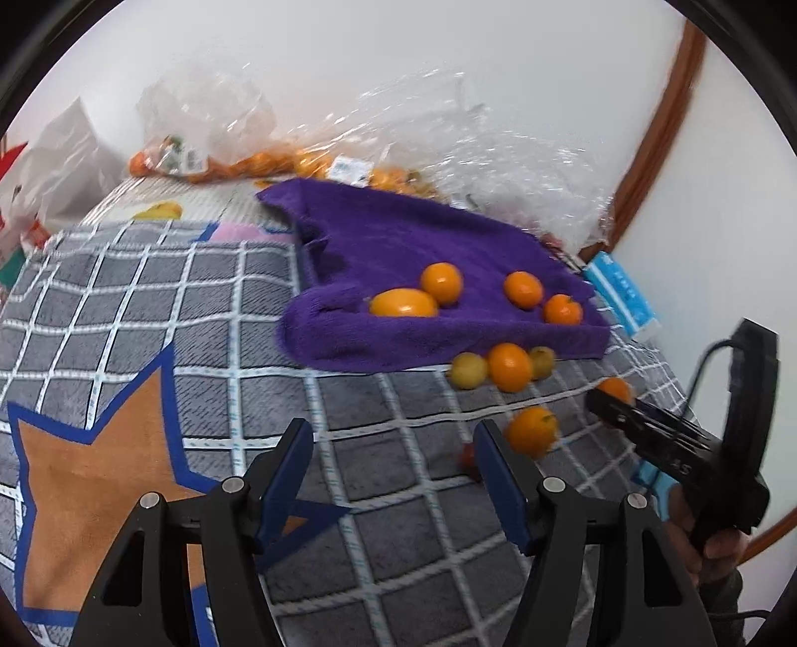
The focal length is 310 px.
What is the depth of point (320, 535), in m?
0.107
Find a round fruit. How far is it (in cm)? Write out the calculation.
Location: (507, 360)
Endpoints: (506, 343), (514, 392)
Span in the image = sqrt((514 - 506)**2 + (392 - 343)**2) = 50 px
True span ~ 3.4 cm
Depth = focal length * true span / span in the image = 310 * 3.4 / 50 = 21.1 cm
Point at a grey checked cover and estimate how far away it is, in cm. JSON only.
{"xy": [422, 565], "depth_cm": 10.9}
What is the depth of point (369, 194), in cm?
29.9
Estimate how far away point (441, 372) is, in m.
0.198
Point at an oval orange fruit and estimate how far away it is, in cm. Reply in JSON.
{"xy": [524, 290], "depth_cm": 28.2}
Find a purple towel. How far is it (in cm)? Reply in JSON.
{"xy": [366, 241], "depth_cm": 27.6}
